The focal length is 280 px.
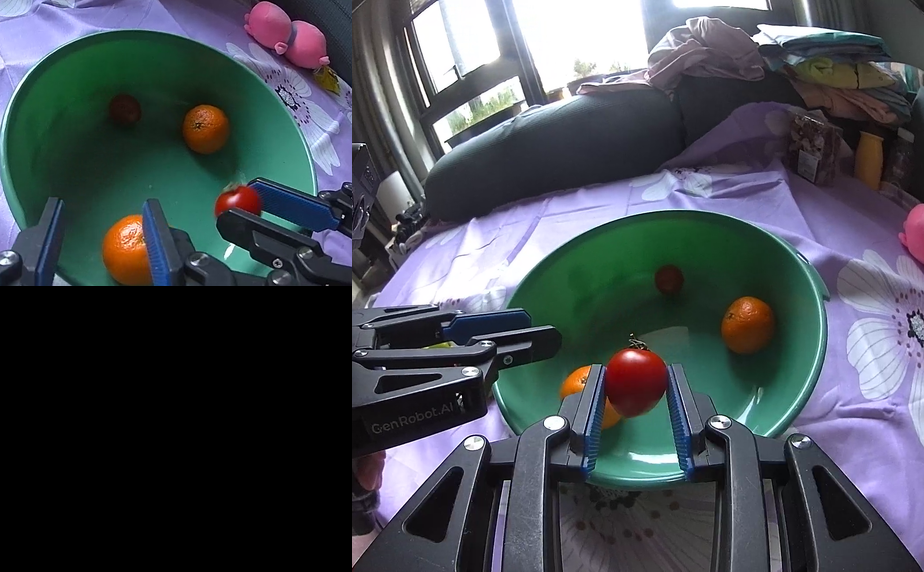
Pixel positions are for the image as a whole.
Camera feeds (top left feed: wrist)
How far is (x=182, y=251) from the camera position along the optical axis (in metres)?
0.09

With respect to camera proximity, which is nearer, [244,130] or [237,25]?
[244,130]

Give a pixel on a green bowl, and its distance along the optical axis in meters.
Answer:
[34, 114], 0.159 meters

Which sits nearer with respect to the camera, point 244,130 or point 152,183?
point 152,183

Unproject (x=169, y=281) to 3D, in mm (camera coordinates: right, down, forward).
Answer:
(0, 40, 74)

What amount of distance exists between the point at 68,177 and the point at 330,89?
1.805ft

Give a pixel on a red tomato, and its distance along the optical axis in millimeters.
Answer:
[237,200], 137 millimeters

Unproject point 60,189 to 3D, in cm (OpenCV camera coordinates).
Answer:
(-8.1, 3.4, 18.2)

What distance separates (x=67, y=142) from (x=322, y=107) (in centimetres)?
43.5

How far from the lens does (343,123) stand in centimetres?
44.5

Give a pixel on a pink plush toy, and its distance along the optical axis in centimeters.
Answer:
(288, 35), 45.7 centimeters

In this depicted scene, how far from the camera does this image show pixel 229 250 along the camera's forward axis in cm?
19.8

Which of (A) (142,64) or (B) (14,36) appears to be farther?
(B) (14,36)

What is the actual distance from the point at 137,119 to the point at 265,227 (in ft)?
0.49

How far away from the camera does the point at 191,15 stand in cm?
43.8

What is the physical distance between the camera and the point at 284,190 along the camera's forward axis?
146mm

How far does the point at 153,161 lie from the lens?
0.763 ft

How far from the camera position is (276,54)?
0.49 metres

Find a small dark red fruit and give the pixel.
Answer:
(125, 110)

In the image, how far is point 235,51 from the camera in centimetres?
41.8

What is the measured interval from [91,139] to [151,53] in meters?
0.09
